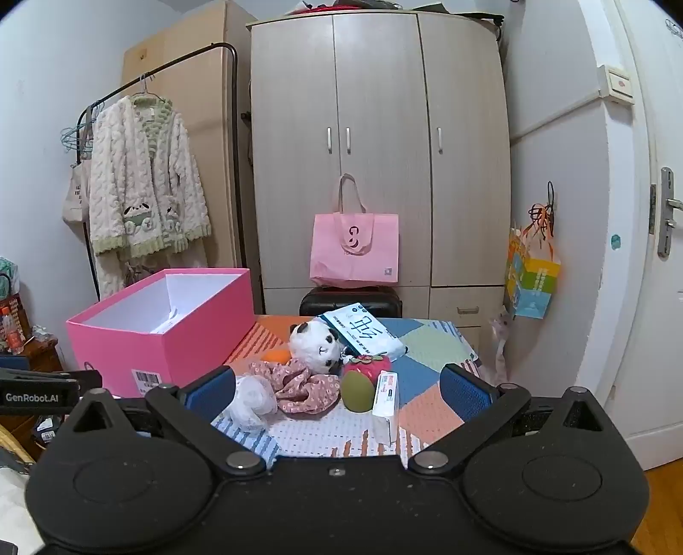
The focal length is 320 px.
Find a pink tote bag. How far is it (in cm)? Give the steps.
Position in the image: (354, 251)
Endpoints: (313, 229), (398, 232)
Span in pixels = √((398 - 313)² + (232 - 229)²) = 85 px
Actual span ≈ 31.2 cm
Distance = focal length · actual span / span in pixels = 320 · 31.2 / 85 = 117.5 cm
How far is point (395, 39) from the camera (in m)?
0.95
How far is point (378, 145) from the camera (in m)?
1.11
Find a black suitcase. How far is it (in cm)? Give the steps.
Position in the image: (383, 303)
Endpoints: (302, 300), (402, 302)
Span in pixels = √((402 - 302)² + (302 - 300)²) = 100 px
Actual span ≈ 35.4 cm
Distance = focal length · actual span / span in pixels = 320 · 35.4 / 100 = 113.3 cm
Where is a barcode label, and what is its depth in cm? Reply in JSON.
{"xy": [145, 380], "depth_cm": 33.4}
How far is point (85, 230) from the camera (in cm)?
125.2
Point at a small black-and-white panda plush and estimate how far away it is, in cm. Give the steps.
Position in the image: (314, 342)
Endpoints: (289, 344), (342, 349)
Span in pixels = √((342 - 289)² + (349 - 344)²) = 53 px
Actual span ≈ 7.3 cm
Distance = focal length · actual span / span in pixels = 320 · 7.3 / 53 = 44.1 cm
